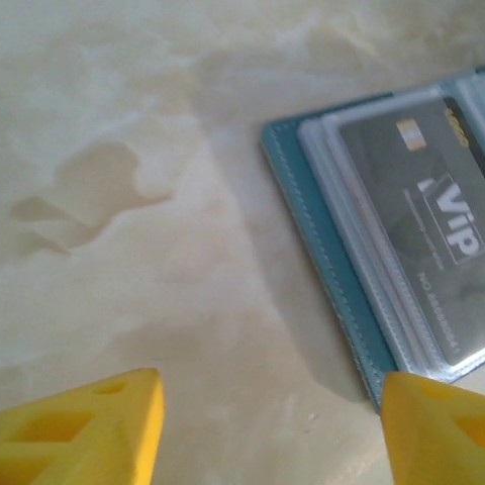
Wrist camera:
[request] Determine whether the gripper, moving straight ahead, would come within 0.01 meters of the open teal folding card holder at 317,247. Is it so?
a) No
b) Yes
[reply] a)
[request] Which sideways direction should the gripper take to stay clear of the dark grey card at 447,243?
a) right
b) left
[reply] b)
